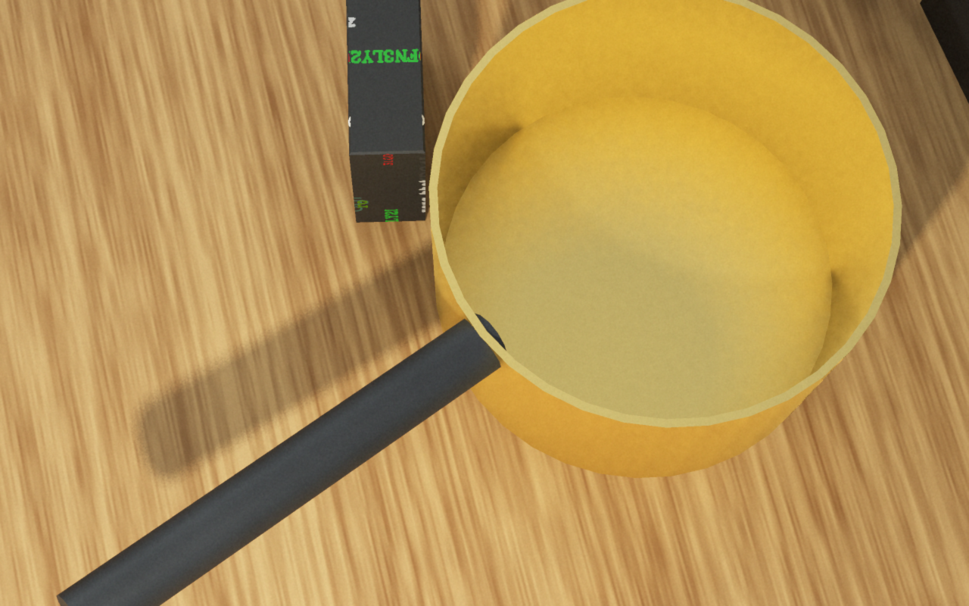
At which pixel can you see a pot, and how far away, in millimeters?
(607, 263), 737 millimeters

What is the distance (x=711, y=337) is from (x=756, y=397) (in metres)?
0.030

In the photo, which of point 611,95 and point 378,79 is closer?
point 378,79

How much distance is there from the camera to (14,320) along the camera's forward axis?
28.59 inches

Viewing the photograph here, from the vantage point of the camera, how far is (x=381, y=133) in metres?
0.675

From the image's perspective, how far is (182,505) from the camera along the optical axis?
27.79 inches

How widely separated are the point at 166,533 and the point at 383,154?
17.0cm

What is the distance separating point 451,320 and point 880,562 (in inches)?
7.65

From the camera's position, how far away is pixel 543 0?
0.776 meters

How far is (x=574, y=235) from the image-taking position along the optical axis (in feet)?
2.429

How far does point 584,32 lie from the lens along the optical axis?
696 millimetres

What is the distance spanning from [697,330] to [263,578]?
19.8cm

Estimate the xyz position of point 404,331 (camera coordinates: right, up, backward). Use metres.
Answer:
(-0.032, -0.011, -0.730)

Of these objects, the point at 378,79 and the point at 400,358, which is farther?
the point at 400,358

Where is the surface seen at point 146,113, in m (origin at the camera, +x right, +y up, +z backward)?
(-0.141, 0.079, -0.755)

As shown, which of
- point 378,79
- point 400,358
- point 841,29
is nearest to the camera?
point 378,79

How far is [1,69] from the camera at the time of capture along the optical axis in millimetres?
759

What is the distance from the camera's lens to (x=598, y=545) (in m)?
0.706
